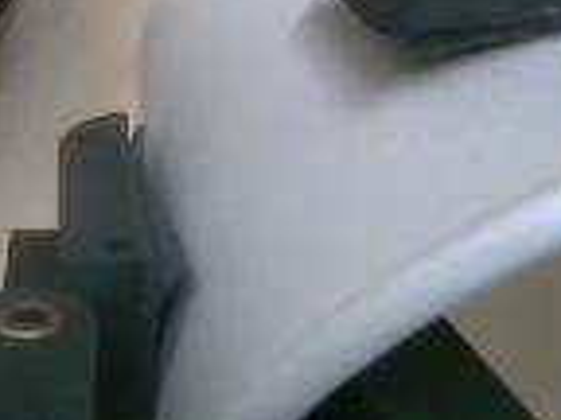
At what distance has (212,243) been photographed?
0.082 metres

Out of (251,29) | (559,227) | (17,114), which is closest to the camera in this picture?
(559,227)

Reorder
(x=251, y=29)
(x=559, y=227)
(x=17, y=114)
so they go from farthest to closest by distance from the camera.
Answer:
(x=17, y=114), (x=251, y=29), (x=559, y=227)

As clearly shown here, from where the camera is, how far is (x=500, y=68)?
2.82 inches

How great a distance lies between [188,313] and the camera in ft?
0.264

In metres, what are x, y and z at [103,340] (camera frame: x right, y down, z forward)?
(-0.016, 0.012, 0.077)

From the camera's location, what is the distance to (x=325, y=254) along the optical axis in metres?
0.070

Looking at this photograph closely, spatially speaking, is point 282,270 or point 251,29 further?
point 251,29

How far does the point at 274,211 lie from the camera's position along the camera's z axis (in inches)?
3.02

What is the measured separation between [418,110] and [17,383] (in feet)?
0.126

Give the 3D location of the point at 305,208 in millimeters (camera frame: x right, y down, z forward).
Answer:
(2, 0, 74)

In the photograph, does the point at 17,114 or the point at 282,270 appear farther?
the point at 17,114

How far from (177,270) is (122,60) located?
127 mm

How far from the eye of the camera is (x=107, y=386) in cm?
7.8

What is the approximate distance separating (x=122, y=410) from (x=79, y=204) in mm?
21

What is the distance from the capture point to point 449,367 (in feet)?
0.229

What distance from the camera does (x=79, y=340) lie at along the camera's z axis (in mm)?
67

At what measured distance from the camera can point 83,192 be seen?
3.43 inches

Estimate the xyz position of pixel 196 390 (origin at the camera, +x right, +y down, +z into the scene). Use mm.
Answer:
(-7, 16, 75)

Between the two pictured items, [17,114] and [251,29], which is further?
[17,114]

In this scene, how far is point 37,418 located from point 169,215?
0.114ft

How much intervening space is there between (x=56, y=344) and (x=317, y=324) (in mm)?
20

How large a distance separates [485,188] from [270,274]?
0.060ft
